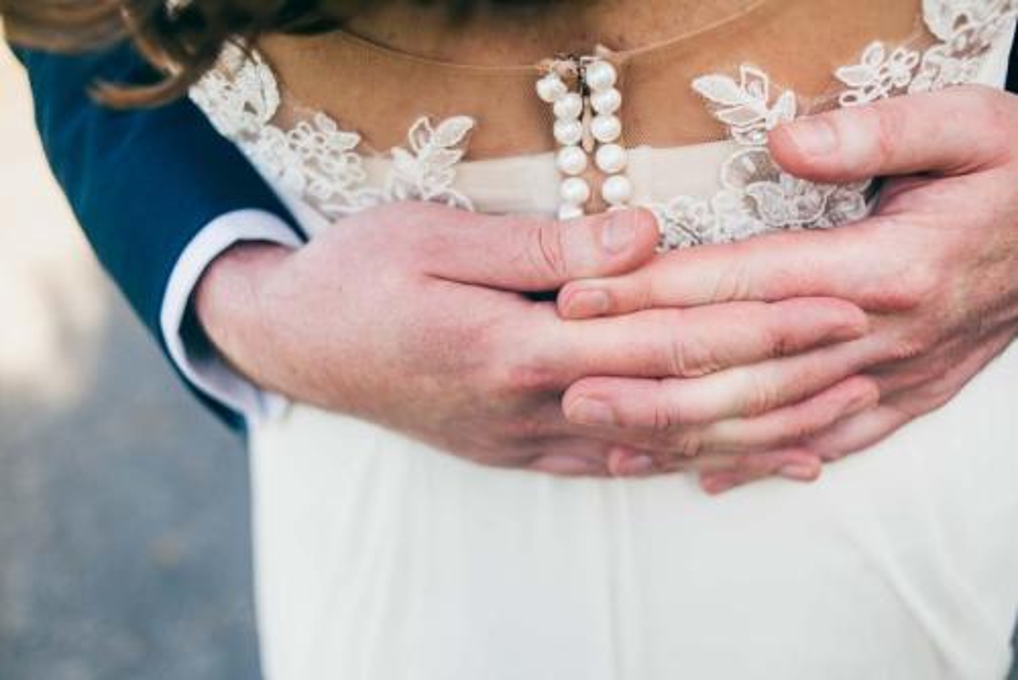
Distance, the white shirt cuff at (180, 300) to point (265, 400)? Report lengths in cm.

about 4.1 cm

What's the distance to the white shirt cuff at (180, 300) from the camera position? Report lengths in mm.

about 479 mm

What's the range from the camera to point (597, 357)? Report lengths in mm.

about 417 mm

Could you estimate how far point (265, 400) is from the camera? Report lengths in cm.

about 49.6 cm

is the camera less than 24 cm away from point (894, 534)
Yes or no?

no

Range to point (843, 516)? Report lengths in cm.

about 44.2 cm

